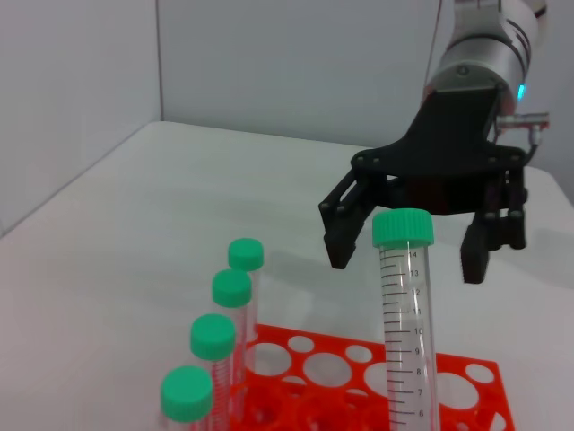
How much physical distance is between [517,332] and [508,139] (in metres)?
0.41

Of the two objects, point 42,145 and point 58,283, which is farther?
point 42,145

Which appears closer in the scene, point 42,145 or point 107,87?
point 42,145

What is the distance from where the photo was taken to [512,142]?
0.77 m

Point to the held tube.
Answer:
[404,324]

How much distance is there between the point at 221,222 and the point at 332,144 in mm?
282

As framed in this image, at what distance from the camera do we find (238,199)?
613 mm

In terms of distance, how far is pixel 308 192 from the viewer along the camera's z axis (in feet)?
2.11

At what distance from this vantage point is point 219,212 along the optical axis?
0.58 metres

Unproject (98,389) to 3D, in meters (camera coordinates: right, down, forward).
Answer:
(-0.120, 0.113, 0.363)

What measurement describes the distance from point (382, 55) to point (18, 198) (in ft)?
1.57

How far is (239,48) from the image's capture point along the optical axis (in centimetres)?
75.4

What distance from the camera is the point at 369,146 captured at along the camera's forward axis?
0.80 metres

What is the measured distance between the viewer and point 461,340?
43.5 centimetres

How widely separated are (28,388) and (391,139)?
0.58m

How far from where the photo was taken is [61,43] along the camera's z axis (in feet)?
1.76

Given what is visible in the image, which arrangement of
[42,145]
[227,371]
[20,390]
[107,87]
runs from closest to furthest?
1. [227,371]
2. [20,390]
3. [42,145]
4. [107,87]

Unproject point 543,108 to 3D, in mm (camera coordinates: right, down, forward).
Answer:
(351, -147, 737)
